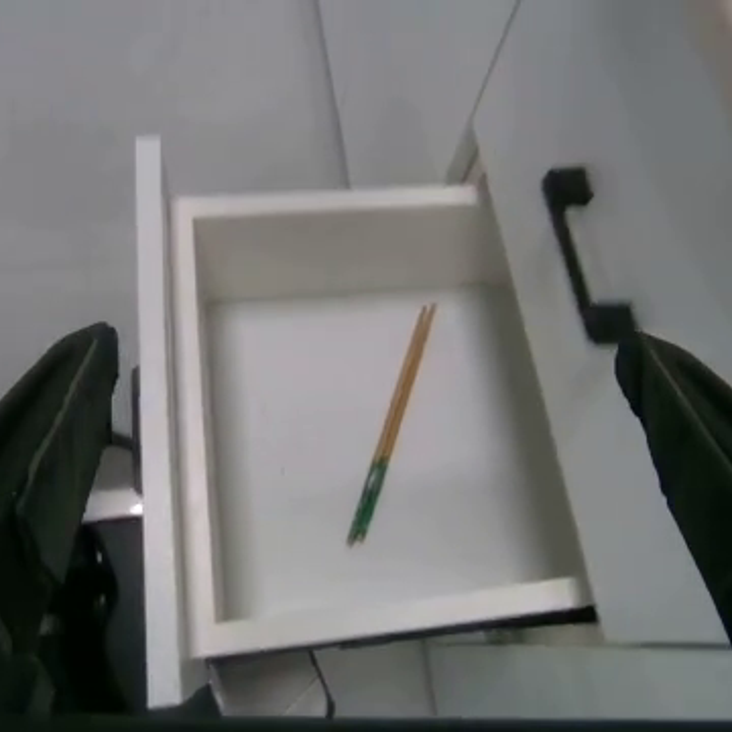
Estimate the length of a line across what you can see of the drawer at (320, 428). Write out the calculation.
Real span ≈ 31.8 cm
Opposite edges: (268, 195), (368, 637)
Span in the image = √((368 - 268)² + (637 - 195)²) = 453 px
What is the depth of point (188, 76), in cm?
119.6
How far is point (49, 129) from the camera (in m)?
1.138
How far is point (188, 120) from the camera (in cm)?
115.4
